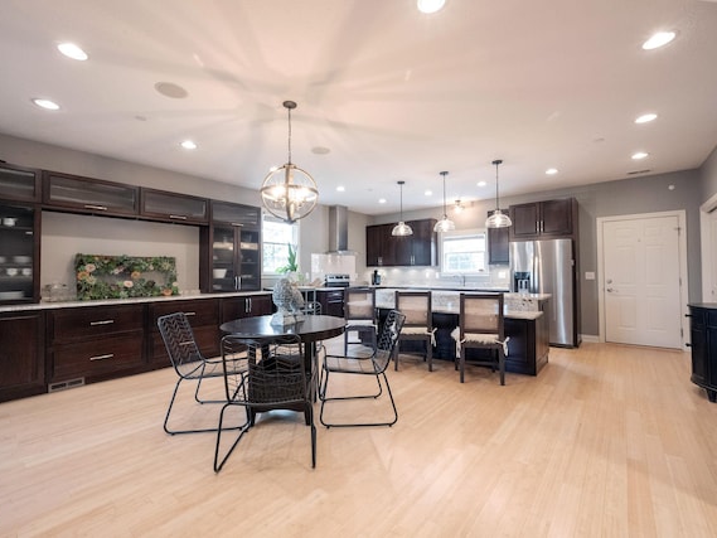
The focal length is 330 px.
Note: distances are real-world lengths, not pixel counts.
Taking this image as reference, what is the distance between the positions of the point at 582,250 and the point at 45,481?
23.5 ft

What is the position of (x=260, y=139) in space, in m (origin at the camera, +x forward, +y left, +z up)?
(3.72, 1.11, 1.46)

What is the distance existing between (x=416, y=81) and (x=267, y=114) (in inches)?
55.6

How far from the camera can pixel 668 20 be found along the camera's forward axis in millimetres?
2027

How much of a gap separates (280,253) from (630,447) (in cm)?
551

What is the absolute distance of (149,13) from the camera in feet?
6.26

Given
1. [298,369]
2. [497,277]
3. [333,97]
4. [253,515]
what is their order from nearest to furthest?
1. [253,515]
2. [298,369]
3. [333,97]
4. [497,277]

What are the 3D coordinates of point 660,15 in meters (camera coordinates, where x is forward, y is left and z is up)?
(1.98, -1.78, 1.49)

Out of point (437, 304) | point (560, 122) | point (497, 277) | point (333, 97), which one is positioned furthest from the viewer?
point (497, 277)

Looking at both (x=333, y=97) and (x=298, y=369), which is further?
(x=333, y=97)

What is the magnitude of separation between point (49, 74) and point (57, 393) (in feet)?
9.87

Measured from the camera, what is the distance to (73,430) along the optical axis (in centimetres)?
261

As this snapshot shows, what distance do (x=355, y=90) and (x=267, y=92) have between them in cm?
74

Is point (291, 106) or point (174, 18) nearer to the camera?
point (174, 18)

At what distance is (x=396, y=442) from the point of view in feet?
7.92

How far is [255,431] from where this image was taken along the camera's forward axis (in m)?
2.60

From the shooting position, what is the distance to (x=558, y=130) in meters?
3.56

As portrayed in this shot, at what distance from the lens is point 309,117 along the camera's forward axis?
10.5 feet

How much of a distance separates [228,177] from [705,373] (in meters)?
6.19

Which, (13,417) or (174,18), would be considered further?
(13,417)

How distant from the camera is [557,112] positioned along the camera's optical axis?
3.16m

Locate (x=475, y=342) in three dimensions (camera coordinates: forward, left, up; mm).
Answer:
(3701, -1293, -809)

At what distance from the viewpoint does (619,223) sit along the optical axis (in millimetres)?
5563
